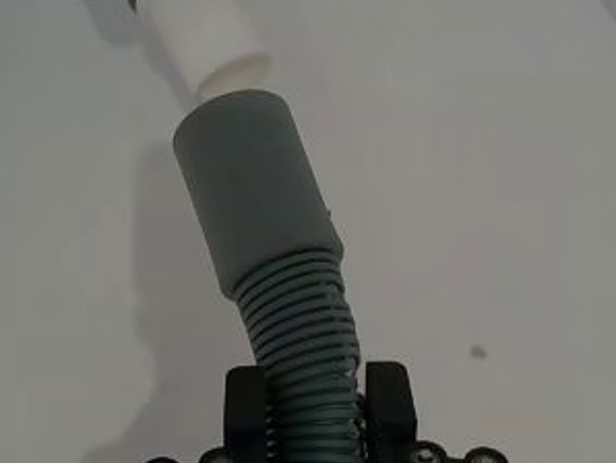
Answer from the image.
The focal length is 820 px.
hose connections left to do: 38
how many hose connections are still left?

38 connections

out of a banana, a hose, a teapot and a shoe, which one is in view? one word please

hose

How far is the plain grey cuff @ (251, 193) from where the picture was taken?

That's 167mm.

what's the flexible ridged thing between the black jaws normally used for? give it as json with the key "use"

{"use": "carrying air or water from one place to another"}

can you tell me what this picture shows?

a gripper's black jaws are around a grey ribbed hose with a smooth cuff on its end, close to a white tube, against a pale plain surface.

